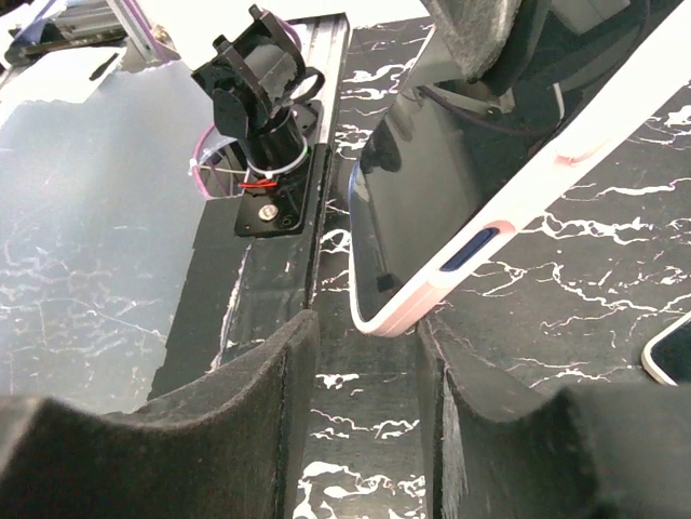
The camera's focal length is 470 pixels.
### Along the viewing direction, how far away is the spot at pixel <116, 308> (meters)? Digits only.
0.455

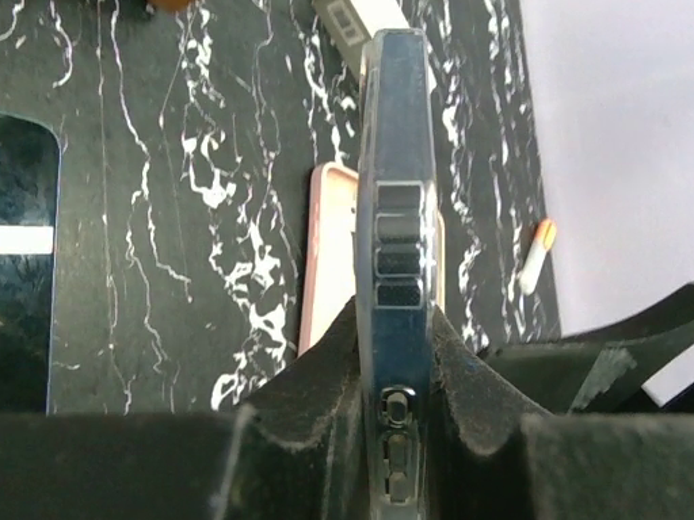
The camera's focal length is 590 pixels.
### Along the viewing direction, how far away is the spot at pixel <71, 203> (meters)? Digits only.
0.273

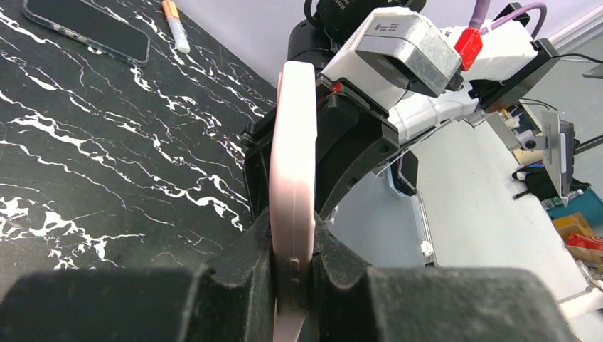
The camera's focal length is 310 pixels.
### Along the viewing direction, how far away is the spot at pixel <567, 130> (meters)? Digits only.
0.616

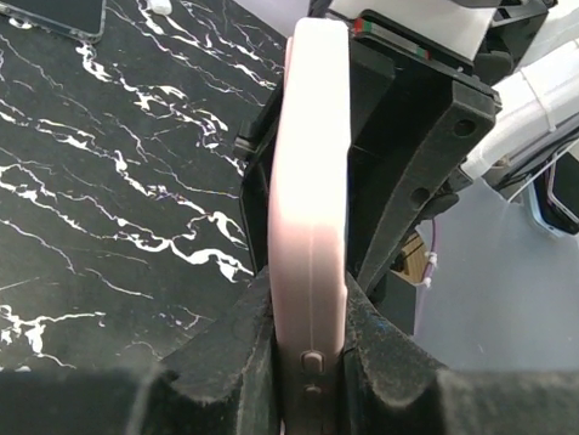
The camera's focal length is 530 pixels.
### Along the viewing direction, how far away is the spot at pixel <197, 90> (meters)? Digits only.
0.555

